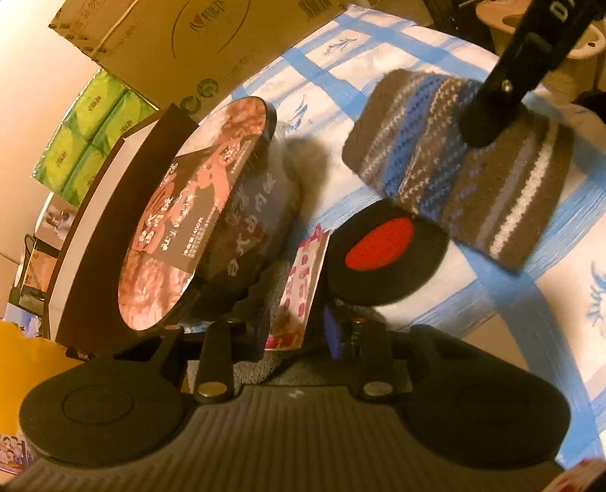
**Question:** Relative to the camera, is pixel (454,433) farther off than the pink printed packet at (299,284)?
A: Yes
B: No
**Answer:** B

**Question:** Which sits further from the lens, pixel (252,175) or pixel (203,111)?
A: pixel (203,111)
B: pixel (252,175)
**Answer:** A

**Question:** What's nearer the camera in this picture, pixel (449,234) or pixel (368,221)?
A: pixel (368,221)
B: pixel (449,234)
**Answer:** B

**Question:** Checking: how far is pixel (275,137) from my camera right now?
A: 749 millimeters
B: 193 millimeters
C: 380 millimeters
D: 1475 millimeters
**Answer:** B

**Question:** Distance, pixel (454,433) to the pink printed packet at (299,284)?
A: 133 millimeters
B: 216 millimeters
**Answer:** A

